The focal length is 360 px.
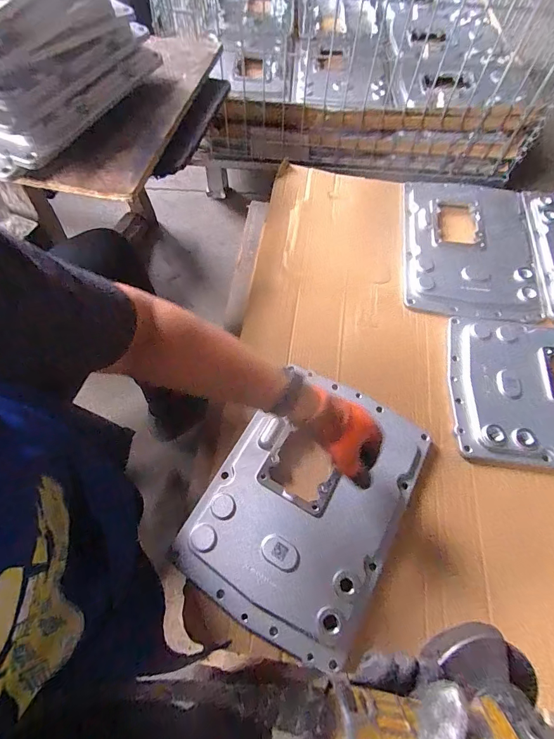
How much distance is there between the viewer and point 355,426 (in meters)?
0.43

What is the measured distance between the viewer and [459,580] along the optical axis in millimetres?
523

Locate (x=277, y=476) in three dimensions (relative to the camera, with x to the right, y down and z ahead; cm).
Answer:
(0.2, 16.9, 57.0)

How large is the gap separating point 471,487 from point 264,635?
393 millimetres

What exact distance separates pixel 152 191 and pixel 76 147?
2.602 feet

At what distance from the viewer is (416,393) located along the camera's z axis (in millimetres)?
682

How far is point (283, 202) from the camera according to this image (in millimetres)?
867

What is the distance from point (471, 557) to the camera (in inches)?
21.13

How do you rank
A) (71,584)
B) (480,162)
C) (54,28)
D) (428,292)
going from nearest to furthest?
(71,584) → (54,28) → (428,292) → (480,162)

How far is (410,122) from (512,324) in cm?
70.2

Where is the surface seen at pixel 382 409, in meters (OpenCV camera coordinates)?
(0.188, 0.071, 0.643)

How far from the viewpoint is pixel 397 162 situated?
3.797 feet

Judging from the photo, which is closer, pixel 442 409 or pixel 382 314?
pixel 442 409

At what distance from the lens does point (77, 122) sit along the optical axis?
1.855 ft

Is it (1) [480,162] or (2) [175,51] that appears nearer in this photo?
(2) [175,51]

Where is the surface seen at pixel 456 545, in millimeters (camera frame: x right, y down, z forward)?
(277, 271, 556)

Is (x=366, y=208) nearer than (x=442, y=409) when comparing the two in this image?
No

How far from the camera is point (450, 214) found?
857 mm

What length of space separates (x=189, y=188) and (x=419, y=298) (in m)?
0.96

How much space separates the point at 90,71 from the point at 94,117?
0.244 feet

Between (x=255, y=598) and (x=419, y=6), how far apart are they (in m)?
1.87

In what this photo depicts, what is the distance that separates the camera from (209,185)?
1257 millimetres

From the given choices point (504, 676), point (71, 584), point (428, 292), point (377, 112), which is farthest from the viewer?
point (377, 112)
